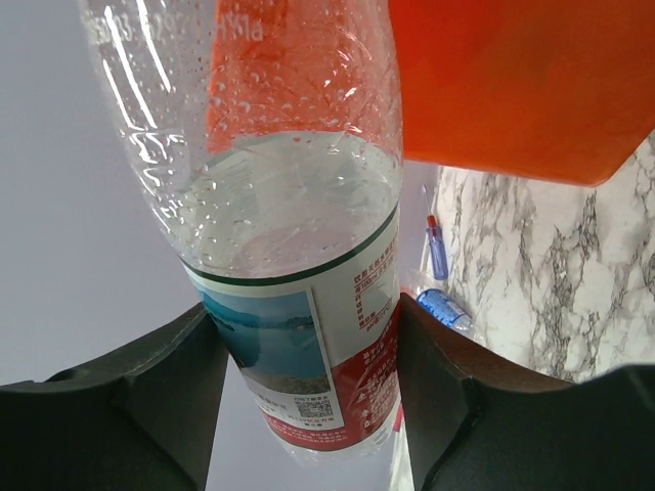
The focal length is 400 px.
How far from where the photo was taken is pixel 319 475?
29.37 inches

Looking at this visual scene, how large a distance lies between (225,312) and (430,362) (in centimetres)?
5.2

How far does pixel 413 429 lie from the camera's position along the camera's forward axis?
0.114m

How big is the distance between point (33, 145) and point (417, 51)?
586 mm

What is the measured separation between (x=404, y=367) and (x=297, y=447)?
51mm

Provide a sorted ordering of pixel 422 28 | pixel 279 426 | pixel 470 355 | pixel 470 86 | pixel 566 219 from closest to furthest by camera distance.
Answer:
pixel 470 355, pixel 279 426, pixel 422 28, pixel 470 86, pixel 566 219

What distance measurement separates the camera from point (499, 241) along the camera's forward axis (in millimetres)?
541

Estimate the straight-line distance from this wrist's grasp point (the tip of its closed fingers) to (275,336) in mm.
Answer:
49

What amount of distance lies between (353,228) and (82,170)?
65.1 cm

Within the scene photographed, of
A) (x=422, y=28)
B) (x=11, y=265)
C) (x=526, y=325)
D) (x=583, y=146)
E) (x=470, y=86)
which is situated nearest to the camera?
(x=422, y=28)

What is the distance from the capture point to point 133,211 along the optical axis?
0.628 meters

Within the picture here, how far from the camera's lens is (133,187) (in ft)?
2.051

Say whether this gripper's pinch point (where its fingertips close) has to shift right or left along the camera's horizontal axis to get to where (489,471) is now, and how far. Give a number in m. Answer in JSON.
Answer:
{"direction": "right", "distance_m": 0.033}

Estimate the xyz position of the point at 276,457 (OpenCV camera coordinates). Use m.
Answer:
(-0.098, 0.376, 0.723)

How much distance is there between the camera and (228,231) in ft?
0.306

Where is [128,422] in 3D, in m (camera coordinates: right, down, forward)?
(-0.036, 0.031, 0.071)

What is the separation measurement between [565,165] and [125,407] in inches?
16.33

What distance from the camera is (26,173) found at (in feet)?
1.923

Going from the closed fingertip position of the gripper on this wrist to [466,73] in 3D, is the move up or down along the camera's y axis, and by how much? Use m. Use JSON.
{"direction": "up", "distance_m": 0.152}

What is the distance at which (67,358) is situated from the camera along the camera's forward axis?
62.3 cm

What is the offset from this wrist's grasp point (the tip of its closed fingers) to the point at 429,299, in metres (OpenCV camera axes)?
(0.156, 0.055, 0.459)

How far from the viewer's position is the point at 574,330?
0.408 m

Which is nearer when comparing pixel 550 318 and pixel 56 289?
pixel 550 318

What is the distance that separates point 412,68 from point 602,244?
0.863 ft

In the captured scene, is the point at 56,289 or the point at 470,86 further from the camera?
the point at 56,289

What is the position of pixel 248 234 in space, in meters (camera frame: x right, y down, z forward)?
(-0.019, -0.004, 0.092)

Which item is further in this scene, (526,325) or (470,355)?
(526,325)
